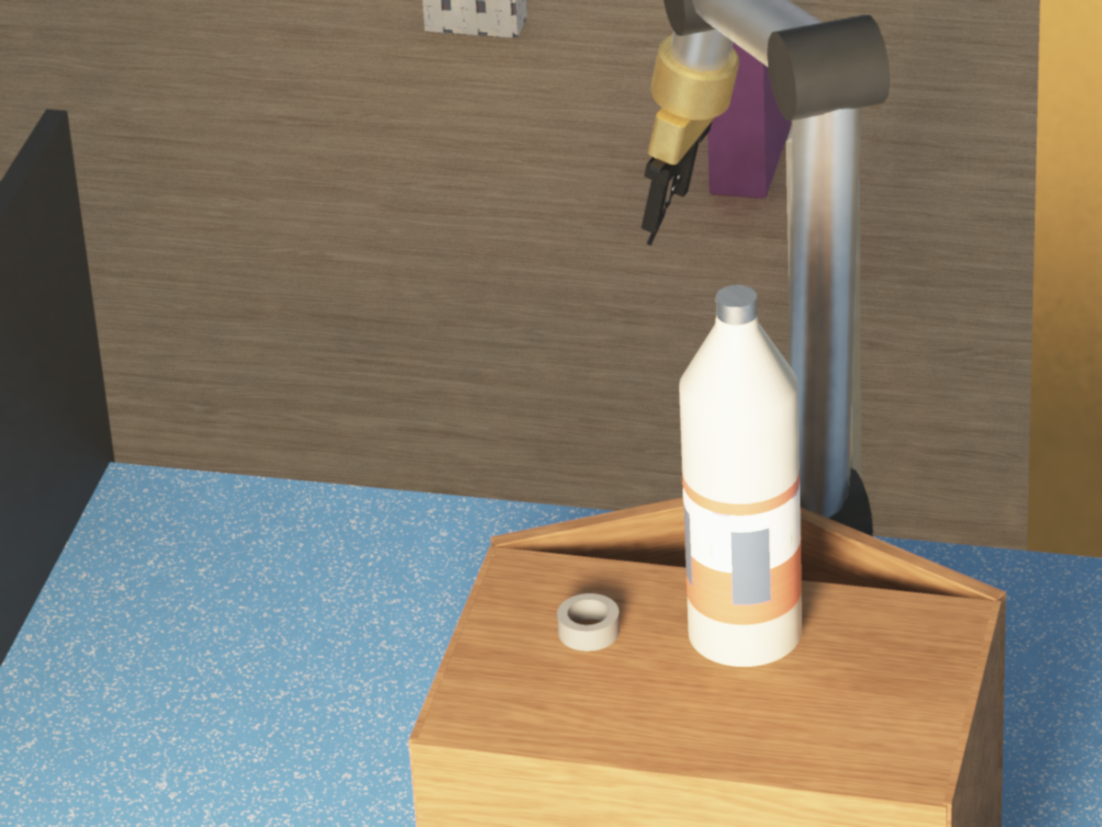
Checking: how far is the bottle at (741, 490) from my camera right now, in metres? No need to be exact. Digits only.
3.0
Quick one: depth of the spot at pixel (904, 128), in metres? No need to be exact. Digits only.
6.1
what is distance of the spot at pixel (659, 489) to the camera
Measure in metres. No need to be exact. Digits only.
5.3
How far does the spot at pixel (674, 560) lie from the point of view of this shot, in metres? No need to be exact. Digits only.
3.3
Depth reading at the spot at pixel (24, 756), in metres? No need to be exact. Digits only.
3.5
